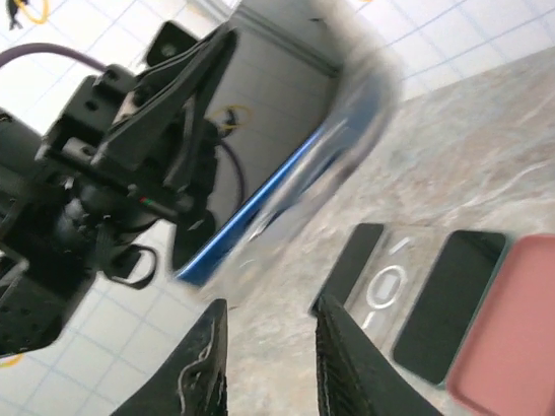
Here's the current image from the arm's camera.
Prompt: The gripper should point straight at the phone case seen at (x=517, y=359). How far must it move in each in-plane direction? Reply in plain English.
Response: That's 176 mm to the right and 170 mm down.

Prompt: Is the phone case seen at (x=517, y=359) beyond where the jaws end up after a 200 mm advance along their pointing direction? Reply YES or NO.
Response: NO

